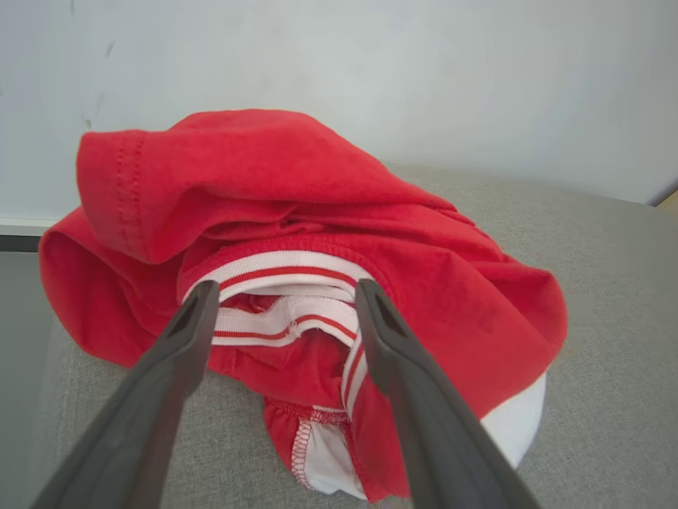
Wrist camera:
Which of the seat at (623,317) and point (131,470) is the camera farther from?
seat at (623,317)
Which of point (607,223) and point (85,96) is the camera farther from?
point (607,223)
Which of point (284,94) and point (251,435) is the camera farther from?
point (284,94)
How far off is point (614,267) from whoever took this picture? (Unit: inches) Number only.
14.9
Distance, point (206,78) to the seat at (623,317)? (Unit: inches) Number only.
19.1
